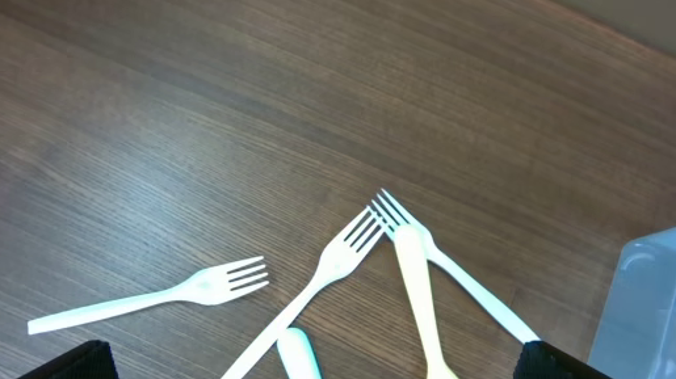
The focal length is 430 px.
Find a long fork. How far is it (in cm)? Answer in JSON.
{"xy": [352, 243], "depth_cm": 32.8}
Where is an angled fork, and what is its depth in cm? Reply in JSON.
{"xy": [218, 283], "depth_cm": 30.9}
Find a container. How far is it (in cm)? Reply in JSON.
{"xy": [667, 335], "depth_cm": 26.4}
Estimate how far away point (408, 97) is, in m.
0.373
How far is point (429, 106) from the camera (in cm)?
37.2
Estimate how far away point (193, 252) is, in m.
0.317
